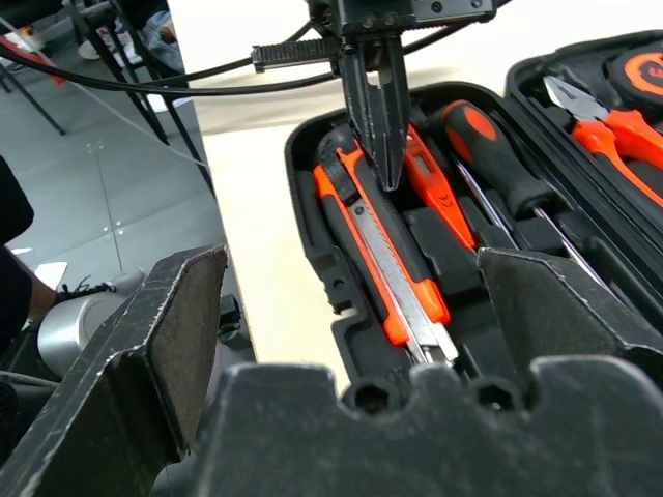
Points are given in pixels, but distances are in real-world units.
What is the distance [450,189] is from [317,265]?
0.08m

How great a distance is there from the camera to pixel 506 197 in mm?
217

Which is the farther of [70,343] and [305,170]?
[70,343]

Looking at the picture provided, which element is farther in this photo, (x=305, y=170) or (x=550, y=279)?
(x=305, y=170)

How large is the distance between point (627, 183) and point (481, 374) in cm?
12.9

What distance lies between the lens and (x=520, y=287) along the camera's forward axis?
0.275 ft

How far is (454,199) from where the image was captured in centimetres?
21.9

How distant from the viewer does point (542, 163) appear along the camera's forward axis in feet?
0.74

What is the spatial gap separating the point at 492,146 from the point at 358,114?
0.08m

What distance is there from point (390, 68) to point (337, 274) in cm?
10.2

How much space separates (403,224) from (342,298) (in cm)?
5.3

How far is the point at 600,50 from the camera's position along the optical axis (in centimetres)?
27.2

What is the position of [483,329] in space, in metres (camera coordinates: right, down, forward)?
(0.069, 0.037, 0.181)

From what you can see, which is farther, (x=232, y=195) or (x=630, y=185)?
(x=232, y=195)

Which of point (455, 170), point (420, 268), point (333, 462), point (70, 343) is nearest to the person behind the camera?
point (333, 462)

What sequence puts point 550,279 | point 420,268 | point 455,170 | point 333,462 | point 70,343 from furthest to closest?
point 70,343, point 455,170, point 420,268, point 550,279, point 333,462

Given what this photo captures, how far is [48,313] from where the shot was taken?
364mm

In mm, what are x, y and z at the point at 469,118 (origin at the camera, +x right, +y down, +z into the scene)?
(83, -75, 241)

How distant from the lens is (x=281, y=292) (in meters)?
0.22

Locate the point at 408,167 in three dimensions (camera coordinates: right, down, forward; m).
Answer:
(0.046, -0.045, 0.236)

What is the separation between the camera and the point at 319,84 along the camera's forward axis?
321mm

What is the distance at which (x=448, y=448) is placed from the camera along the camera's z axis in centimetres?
4.2
